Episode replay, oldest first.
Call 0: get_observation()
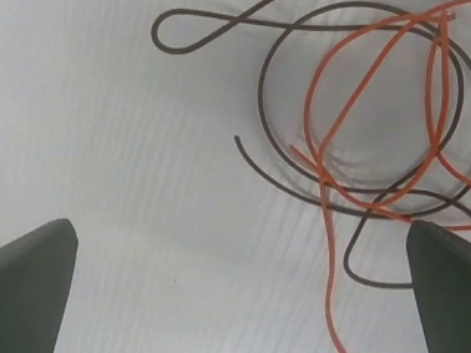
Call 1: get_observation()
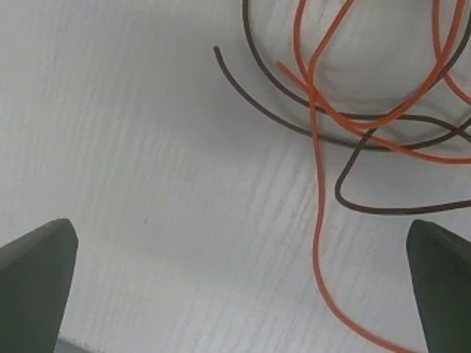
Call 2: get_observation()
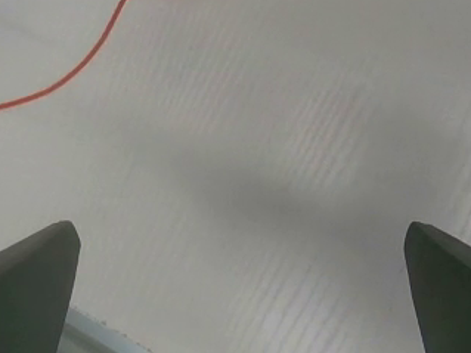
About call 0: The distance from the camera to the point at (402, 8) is 20 cm.
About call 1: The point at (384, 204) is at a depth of 20 cm.
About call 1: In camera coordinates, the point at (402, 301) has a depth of 21 cm.
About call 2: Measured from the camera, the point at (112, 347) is 27 cm away.
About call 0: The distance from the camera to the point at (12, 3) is 24 cm.
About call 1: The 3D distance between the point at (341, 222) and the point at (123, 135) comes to 9 cm.
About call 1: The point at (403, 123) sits 19 cm from the camera.
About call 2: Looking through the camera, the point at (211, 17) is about 25 cm away.
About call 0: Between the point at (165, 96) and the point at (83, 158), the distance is 5 cm.
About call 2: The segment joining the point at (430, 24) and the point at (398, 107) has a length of 3 cm.
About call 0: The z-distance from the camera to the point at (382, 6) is 20 cm.
